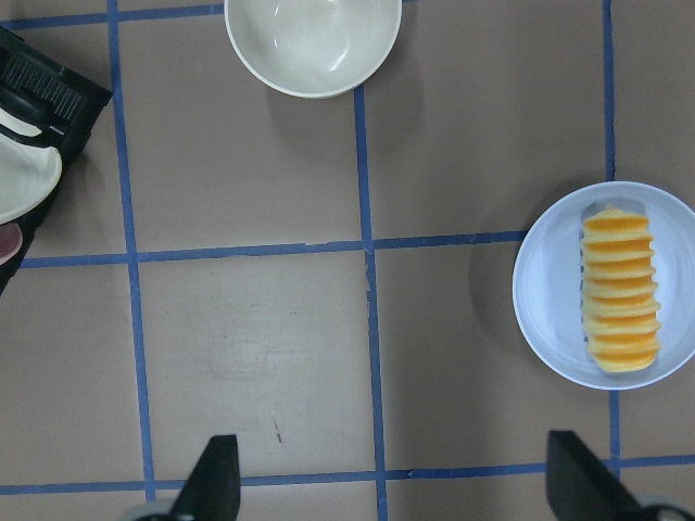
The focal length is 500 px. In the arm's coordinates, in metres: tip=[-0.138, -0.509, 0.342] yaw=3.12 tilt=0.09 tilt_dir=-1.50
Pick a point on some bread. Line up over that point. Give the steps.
Bread: at (619, 290)
Spot straight below the gripper: (369, 312)
Error right in the picture: about 0.227 m
Error up in the picture: about 0.021 m
Picture right, in the arm's axes = (cos(yaw), sin(yaw)) = (cos(3.12), sin(3.12)) = (-1.000, 0.022)
Picture up, in the arm's axes = (-sin(yaw), cos(yaw)) = (-0.022, -1.000)
Move = error right * picture right + error up * picture up = 0.227 * (-1.000, 0.022) + 0.021 * (-0.022, -1.000) = (-0.227, -0.016) m
New position = tip + move = (-0.138, -0.509) + (-0.227, -0.016) = (-0.365, -0.525) m
Distance to move = sqrt((-0.227)^2 + (-0.016)^2) = 0.228 m
Lined up before the move (within 0.02 m)? 0.228 >= 0.02, so no
